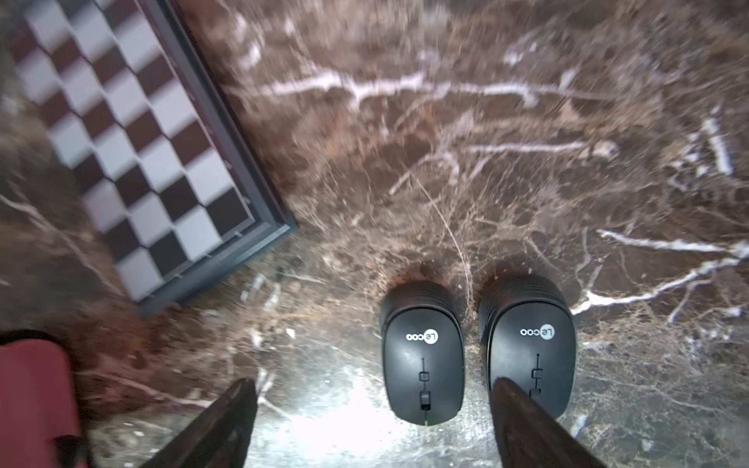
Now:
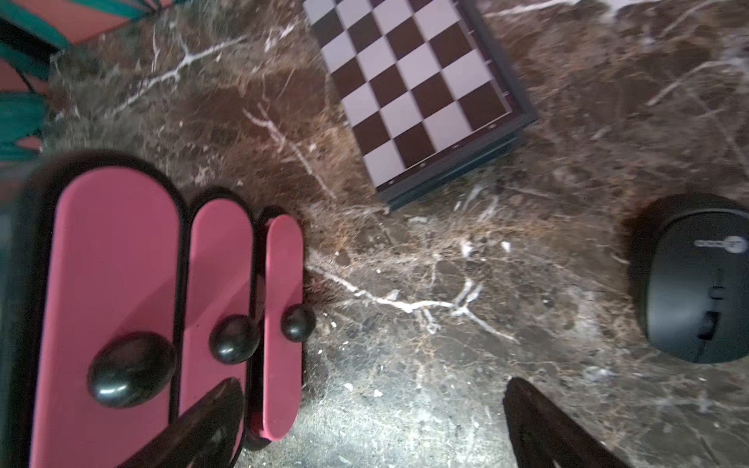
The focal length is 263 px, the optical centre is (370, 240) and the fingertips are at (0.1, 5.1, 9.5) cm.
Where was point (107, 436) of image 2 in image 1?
out of view
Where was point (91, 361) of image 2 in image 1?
out of view
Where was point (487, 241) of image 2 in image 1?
[274, 330]
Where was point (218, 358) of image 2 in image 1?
out of view
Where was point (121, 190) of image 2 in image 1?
out of view
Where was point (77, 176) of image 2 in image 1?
out of view
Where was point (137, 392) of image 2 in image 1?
out of view
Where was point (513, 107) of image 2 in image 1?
[254, 216]
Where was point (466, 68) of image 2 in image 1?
[209, 170]
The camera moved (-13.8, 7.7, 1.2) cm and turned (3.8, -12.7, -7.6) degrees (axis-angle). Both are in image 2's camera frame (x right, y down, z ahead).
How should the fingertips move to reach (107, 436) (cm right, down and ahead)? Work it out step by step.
Same point in image 1: out of view, so can't triangulate
Depth ~ 11.9 cm
Right of the camera ~ -12.0 cm
Down from the camera ~ 8.3 cm
From the fingertips = (right, down, depth) - fingertips = (-12.0, 8.3, 11.9) - (0.1, 5.1, 9.5) = (-12.1, 3.2, 2.4) cm
Would the fingertips close on that exact spot? no
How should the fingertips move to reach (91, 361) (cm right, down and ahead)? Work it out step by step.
Same point in image 1: out of view, so can't triangulate
Depth ~ 11.5 cm
Right of the camera ~ -12.3 cm
Down from the camera ~ 5.0 cm
From the fingertips = (right, down, depth) - fingertips = (-12.3, 5.0, 11.5) - (0.1, 5.1, 9.5) = (-12.4, -0.1, 2.0) cm
Would the fingertips close on that exact spot? no
